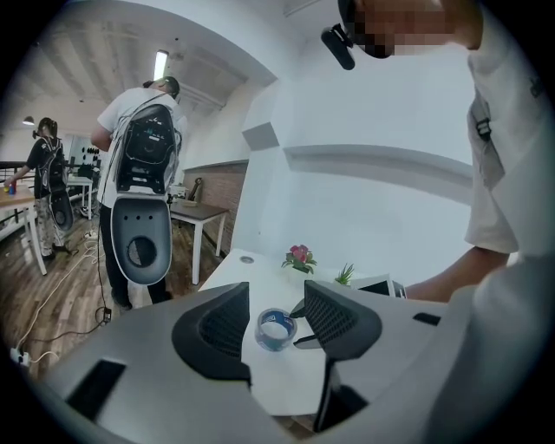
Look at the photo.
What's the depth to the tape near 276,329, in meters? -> 0.268 m
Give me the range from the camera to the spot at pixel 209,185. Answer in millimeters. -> 2426 mm
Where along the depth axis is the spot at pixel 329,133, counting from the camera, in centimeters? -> 72.8 cm
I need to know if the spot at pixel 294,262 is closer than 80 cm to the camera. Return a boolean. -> True
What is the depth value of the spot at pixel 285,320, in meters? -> 0.273 m
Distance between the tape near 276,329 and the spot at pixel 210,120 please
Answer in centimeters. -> 403.4 cm
